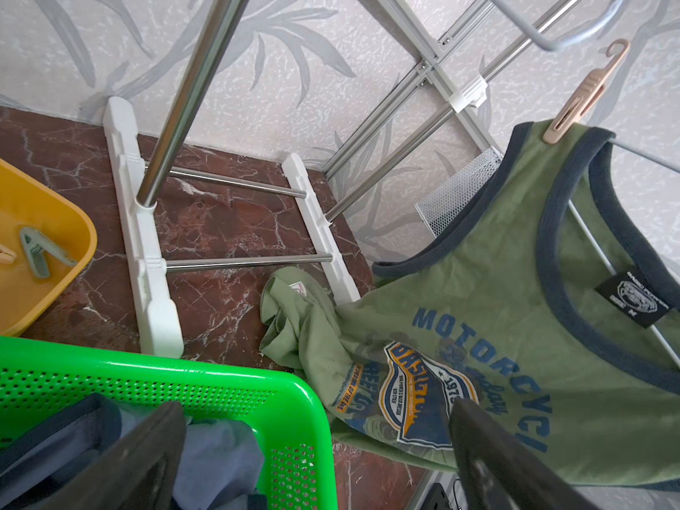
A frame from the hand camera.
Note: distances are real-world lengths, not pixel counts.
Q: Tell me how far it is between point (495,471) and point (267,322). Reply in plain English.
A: About 16.6 in.
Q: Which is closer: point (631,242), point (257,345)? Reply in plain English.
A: Point (631,242), by the look of it.
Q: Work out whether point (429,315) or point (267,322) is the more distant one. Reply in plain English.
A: Point (267,322) is more distant.
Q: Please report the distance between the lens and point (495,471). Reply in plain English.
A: 3.0 in.
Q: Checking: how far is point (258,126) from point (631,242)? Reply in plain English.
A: About 24.2 in, straight-line.
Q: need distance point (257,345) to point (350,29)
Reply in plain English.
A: It comes to 22.2 in.
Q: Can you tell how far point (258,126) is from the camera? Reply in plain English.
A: Roughly 24.4 in.
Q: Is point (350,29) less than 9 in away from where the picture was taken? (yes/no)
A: no
